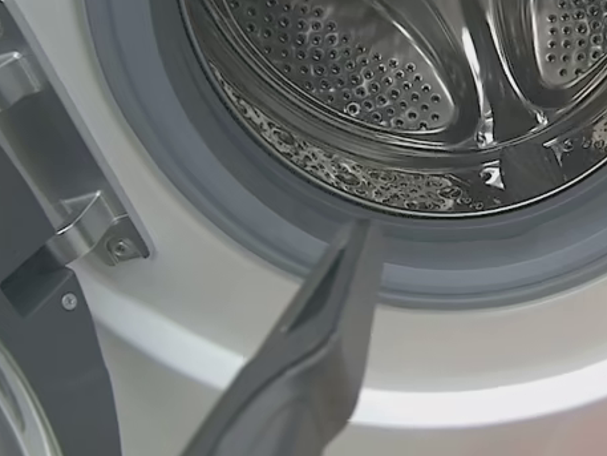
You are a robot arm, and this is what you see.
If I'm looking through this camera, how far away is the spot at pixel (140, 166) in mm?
329
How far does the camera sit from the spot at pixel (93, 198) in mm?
322
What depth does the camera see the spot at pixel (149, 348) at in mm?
377
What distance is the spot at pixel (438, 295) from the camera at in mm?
352
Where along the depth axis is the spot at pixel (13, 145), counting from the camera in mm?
307
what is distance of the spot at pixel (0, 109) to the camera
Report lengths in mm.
284
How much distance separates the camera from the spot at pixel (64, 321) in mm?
300
